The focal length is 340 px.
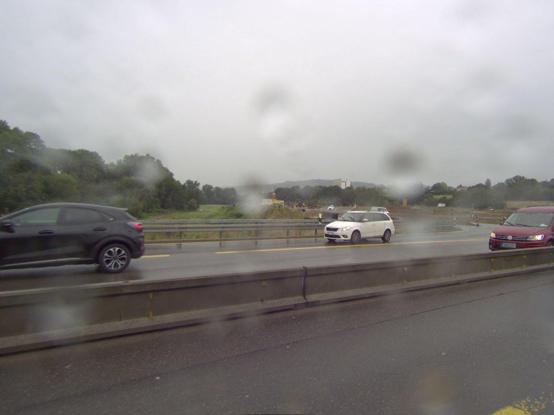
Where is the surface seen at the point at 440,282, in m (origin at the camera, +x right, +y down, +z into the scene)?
(3.40, 1.49, 7.07)

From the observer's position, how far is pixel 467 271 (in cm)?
728

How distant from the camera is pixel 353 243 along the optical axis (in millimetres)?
15799

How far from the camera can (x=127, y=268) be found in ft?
25.5

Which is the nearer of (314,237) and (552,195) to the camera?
(552,195)

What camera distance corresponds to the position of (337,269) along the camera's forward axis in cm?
546

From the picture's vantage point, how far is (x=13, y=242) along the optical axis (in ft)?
21.8

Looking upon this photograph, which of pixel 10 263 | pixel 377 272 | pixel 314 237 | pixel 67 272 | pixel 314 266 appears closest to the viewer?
pixel 314 266

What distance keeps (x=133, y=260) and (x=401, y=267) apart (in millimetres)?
5819

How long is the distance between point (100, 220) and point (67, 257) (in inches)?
38.5

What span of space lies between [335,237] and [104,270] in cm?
1168

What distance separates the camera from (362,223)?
16.2 m

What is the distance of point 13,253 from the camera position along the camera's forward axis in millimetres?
6642

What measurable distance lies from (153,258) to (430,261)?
6.27m

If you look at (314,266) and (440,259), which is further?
(440,259)

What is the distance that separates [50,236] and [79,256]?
26.8 inches

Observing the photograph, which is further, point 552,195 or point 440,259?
point 552,195

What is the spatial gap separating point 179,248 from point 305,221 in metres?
7.22

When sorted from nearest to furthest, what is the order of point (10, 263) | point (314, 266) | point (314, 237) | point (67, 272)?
point (314, 266) < point (10, 263) < point (67, 272) < point (314, 237)

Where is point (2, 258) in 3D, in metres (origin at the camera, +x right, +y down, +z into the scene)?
(-5.33, 0.96, 6.62)

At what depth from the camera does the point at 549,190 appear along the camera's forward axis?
7.68 m

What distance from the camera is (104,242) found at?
7580mm

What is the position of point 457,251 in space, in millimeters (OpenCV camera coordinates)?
(3781, 884, 7128)
